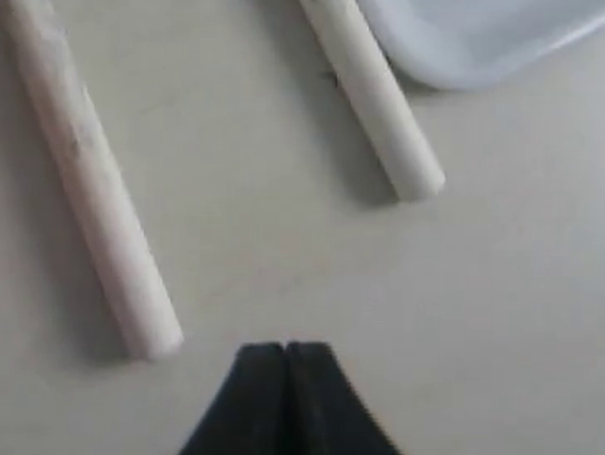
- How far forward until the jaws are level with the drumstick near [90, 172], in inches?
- 3.7 inches
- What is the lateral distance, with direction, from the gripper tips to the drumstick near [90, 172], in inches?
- left by 1.9 inches
